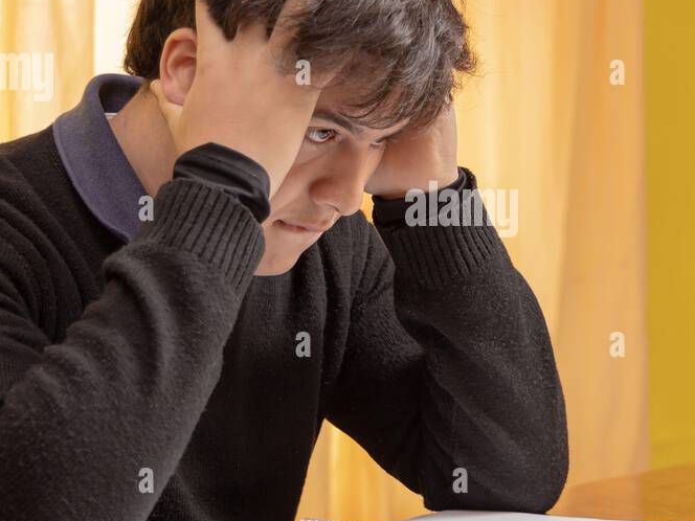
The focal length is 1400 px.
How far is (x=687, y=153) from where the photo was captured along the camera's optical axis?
294cm

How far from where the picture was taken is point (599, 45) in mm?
2674

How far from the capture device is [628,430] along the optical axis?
8.82 ft

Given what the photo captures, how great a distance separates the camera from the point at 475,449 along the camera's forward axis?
121 centimetres

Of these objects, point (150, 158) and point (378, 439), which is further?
point (378, 439)

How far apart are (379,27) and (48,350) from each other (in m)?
0.34

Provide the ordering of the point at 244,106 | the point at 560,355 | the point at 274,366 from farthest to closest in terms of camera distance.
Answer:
the point at 560,355, the point at 274,366, the point at 244,106

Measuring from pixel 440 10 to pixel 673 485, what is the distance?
0.52 meters

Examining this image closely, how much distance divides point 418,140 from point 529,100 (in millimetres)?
1273

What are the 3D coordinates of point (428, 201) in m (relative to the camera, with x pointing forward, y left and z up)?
(1.28, -0.07, 0.05)

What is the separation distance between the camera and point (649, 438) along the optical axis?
283cm

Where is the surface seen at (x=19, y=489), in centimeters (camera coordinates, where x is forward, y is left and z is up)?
(84, 19, -13)

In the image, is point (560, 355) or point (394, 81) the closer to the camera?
point (394, 81)

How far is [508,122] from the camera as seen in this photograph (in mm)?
2448

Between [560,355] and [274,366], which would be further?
[560,355]

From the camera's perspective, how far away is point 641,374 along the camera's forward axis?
8.88ft

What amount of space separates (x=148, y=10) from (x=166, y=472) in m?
0.46

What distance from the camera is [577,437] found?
8.51ft

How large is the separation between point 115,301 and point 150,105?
293 millimetres

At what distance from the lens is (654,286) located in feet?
9.71

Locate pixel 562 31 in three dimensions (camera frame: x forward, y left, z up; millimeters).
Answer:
(2569, -398, 424)

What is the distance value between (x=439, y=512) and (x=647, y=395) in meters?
1.58

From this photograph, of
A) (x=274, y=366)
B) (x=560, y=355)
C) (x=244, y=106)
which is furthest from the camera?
(x=560, y=355)
